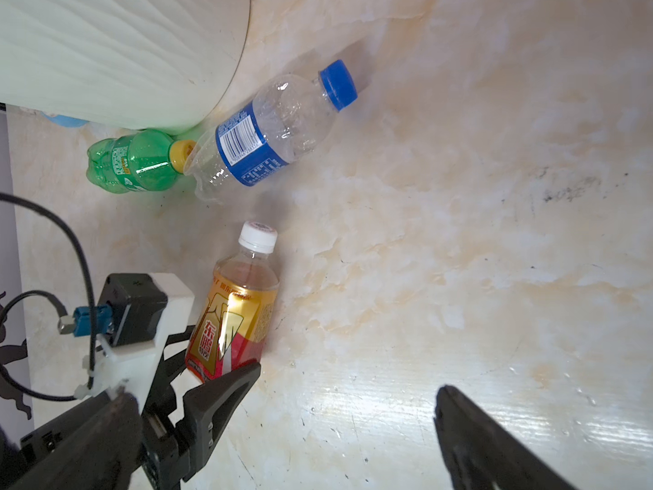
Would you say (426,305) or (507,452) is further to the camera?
(426,305)

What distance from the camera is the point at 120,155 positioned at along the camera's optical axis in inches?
11.31

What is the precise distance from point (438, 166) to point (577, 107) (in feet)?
0.254

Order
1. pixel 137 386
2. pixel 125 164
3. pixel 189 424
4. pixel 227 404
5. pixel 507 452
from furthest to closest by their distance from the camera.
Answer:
pixel 125 164
pixel 227 404
pixel 189 424
pixel 137 386
pixel 507 452

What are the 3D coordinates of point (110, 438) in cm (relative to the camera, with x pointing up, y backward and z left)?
(-4.7, -7.5, 5.7)

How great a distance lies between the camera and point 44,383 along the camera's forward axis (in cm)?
51.1

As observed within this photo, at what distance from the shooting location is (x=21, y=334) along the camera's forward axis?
581mm

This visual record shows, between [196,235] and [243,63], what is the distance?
0.587ft

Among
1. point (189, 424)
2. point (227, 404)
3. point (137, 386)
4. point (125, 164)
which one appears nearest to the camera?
point (137, 386)

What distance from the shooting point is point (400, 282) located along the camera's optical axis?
24.2 cm

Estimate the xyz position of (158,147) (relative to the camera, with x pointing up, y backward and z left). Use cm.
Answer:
(9.4, -28.9, 17.3)

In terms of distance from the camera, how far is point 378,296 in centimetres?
25.0

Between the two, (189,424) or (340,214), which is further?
(340,214)

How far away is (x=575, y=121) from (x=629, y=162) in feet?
0.109

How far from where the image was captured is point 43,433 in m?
0.171

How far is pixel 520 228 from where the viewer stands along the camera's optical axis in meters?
0.211

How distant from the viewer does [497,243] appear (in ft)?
0.710

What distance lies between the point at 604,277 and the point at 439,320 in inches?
3.60

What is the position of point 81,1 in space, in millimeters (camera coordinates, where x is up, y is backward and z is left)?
(143, -165, 153)

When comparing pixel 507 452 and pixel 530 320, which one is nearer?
pixel 507 452

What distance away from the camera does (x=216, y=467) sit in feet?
1.093

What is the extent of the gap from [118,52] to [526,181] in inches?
11.54

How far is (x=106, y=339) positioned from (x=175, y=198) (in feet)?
0.669
